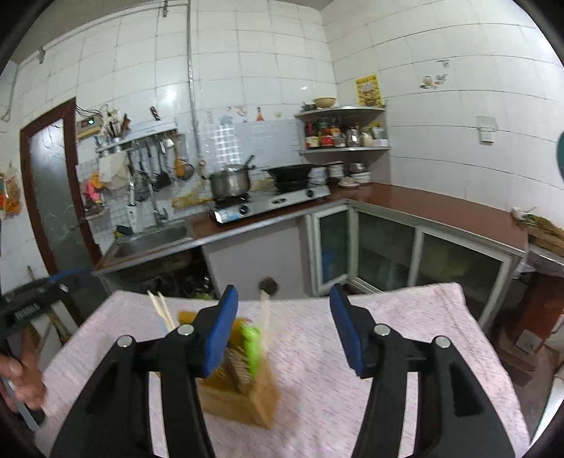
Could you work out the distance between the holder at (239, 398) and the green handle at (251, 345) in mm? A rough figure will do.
69 millimetres
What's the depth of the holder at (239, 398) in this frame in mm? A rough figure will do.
187 millimetres
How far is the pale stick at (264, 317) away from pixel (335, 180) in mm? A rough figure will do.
1569 millimetres
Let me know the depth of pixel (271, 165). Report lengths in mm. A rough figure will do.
1682 millimetres
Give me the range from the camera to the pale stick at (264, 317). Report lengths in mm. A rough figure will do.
471 millimetres
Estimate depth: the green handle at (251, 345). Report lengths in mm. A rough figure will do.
230 millimetres
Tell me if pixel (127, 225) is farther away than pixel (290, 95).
nope
